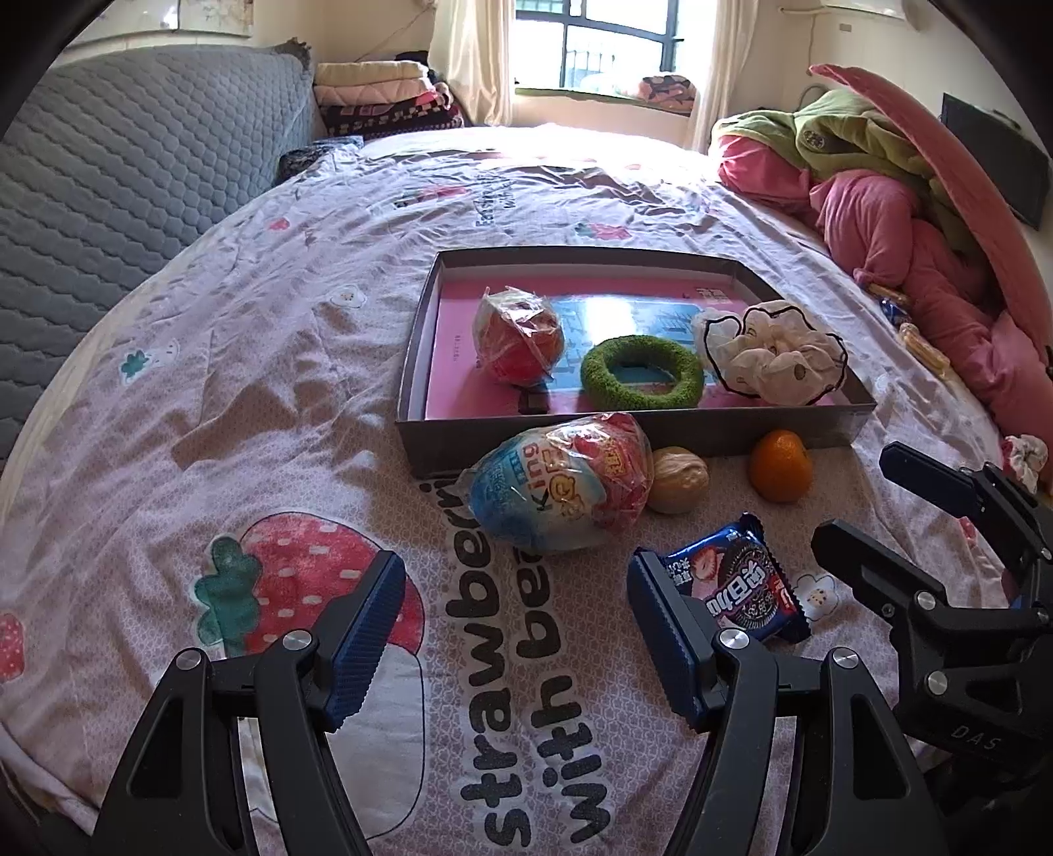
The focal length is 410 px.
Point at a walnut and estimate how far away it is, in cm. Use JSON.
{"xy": [677, 479], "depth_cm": 17.2}
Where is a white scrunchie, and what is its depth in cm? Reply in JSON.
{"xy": [772, 359], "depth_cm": 19.5}
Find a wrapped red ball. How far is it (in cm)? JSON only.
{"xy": [519, 338], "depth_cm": 20.1}
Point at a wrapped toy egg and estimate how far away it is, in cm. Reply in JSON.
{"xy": [562, 484], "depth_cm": 14.4}
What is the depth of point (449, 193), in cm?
51.4
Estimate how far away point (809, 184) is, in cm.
60.3
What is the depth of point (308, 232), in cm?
42.6
